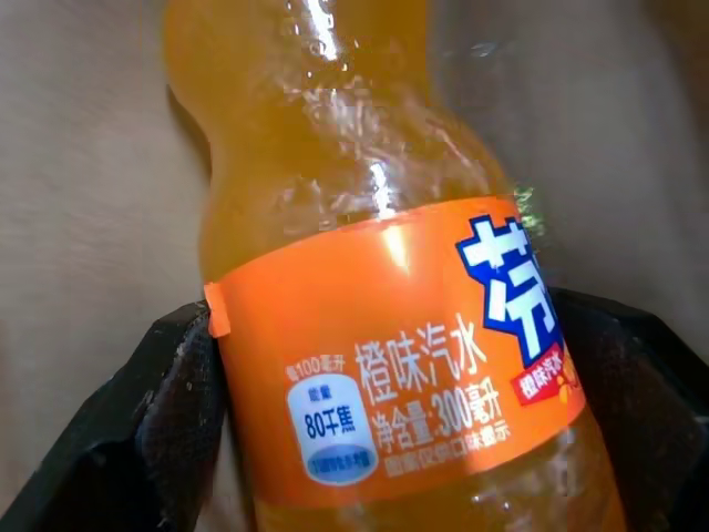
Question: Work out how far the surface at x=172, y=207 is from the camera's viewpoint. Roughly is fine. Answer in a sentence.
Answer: The surface at x=172, y=207 is at a depth of 105 millimetres.

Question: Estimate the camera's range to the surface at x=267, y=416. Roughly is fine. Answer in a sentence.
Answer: In camera coordinates, the surface at x=267, y=416 has a depth of 73 millimetres.

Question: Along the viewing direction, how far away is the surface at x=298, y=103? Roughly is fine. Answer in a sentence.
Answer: The depth of the surface at x=298, y=103 is 79 millimetres.

